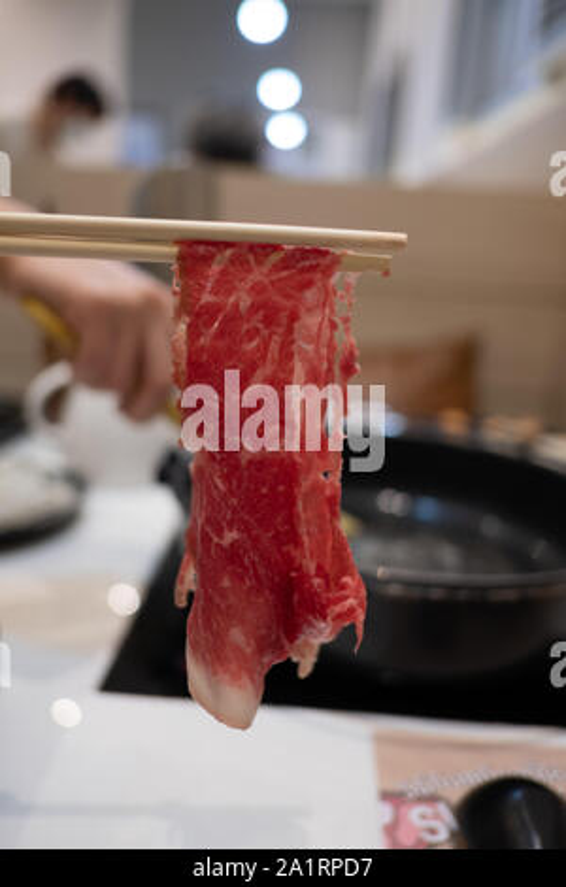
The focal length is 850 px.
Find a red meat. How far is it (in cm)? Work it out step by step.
Pixel: (265, 493)
Edges: (249, 723), (261, 248)
Span in the image = √((261 - 249)² + (723 - 248)²) = 475 px
Physical span ≈ 16.0 cm
Distance from the camera = focal length × physical span / span in the image = 850 × 16.0 / 475 = 28.6 cm
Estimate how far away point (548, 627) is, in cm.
32.1
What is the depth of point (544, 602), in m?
0.32
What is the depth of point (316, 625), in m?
0.28
